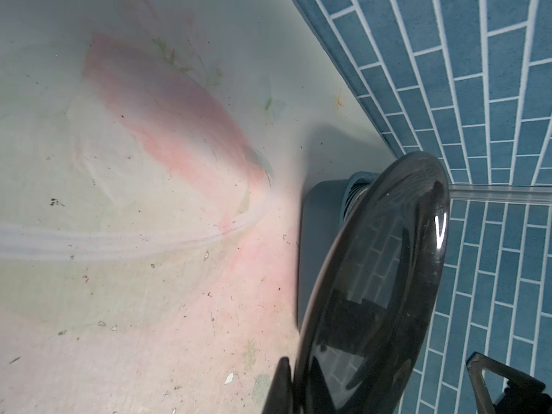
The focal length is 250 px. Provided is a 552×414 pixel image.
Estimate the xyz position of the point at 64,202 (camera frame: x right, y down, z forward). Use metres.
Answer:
(-0.132, -0.002, 0.171)

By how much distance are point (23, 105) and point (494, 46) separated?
449 millimetres

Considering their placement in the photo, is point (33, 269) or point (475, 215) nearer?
point (33, 269)

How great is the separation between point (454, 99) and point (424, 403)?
0.681 metres

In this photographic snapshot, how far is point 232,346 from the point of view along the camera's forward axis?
10.67 inches

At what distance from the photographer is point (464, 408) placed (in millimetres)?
549

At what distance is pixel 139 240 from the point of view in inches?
7.98

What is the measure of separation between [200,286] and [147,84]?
0.530 feet

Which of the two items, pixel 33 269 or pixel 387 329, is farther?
pixel 33 269

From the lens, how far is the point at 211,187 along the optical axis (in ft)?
0.795

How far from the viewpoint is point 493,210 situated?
2.051 feet

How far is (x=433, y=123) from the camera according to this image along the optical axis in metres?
0.464

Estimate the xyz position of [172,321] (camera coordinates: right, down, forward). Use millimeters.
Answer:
(-89, 94, 224)

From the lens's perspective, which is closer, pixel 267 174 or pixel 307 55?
pixel 267 174

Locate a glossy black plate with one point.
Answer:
(374, 287)

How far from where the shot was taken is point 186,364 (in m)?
0.235

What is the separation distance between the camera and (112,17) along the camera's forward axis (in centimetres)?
18.5

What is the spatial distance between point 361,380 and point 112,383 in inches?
7.27
